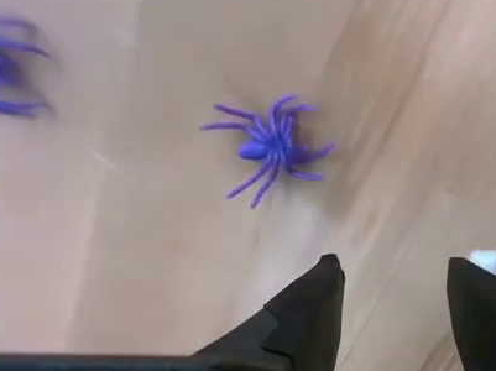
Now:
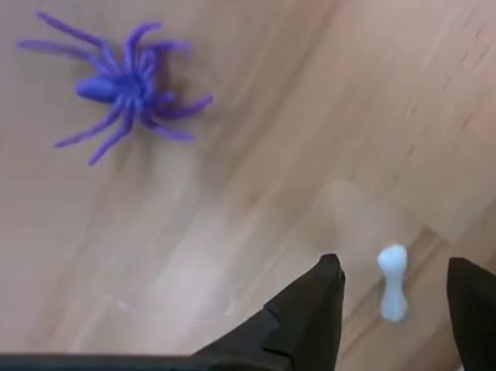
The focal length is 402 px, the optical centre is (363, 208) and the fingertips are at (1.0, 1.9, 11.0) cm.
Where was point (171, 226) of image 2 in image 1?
[308, 248]
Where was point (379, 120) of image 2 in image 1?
[472, 137]
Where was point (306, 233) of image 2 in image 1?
[416, 242]
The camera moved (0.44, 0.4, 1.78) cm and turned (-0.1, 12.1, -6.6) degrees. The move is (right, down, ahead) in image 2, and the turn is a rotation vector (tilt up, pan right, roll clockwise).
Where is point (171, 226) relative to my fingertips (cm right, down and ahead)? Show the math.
In image 1: (308, 248)
Lens distortion: small
Without the rotation = (308, 248) rotated by (0.1, -12.1, 6.6) degrees = (213, 237)
Shift in x = 213 - 171 = 42 px
Pixels from centre = 213 - 363 = -150 px
Depth = (focal length * move right - pixels from centre * move ahead) / shift = (402 * 0.44 - (-150) * 1.78) / 42 = (176.88 - (-267)) / 42 = 443.88 / 42 = 10.6 cm
Right of the camera = (x - centre x) * depth / focal length = (171 - 363) * 10.6 / 402 = -5.1 cm
Down from the camera = (y - centre y) * depth / focal length = (226 - 208) * 10.6 / 402 = 0.5 cm
Offset = (right, down, depth) - fingertips = (-5.1, 0.5, 10.6) - (1.0, 1.9, 11.0) = (-6.1, -1.4, -0.4) cm
Between the fingers? no
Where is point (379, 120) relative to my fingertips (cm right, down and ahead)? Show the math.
In image 1: (472, 137)
Lens distortion: small
Without the rotation = (472, 137) rotated by (0.1, -12.1, 6.6) degrees = (392, 147)
Shift in y = 147 - 120 = 27 px
Pixels from centre = 147 - 208 = -61 px
Depth = (focal length * move down - pixels from centre * move ahead) / shift = (402 * 0.4 - (-61) * 1.78) / 27 = (160.8 - (-108.58)) / 27 = 269.38 / 27 = 10.0 cm
Right of the camera = (x - centre x) * depth / focal length = (379 - 363) * 10.0 / 402 = 0.4 cm
Down from the camera = (y - centre y) * depth / focal length = (120 - 208) * 10.0 / 402 = -2.2 cm
Offset = (right, down, depth) - fingertips = (0.4, -2.2, 10.0) - (1.0, 1.9, 11.0) = (-0.6, -4.1, -1.0) cm
Between the fingers? no
